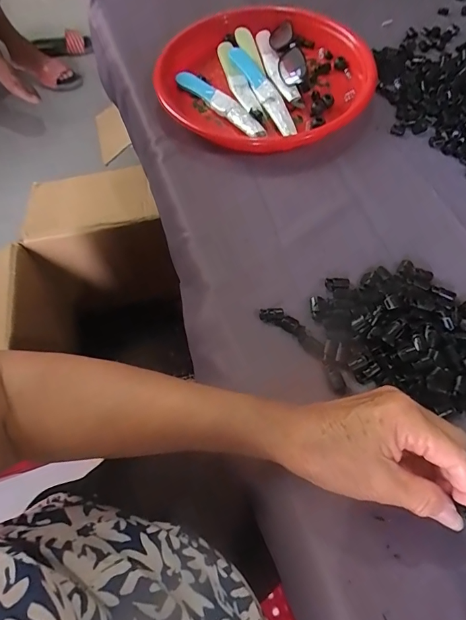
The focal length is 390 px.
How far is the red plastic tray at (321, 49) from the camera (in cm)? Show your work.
Endpoints: (152, 79), (377, 79)
Actual size ≈ 26.9 cm
Size in pixels = 377 - 152 = 225 px
Depth = focal length * actual size / size in pixels = 390 * 26.9 / 225 = 46.6 cm
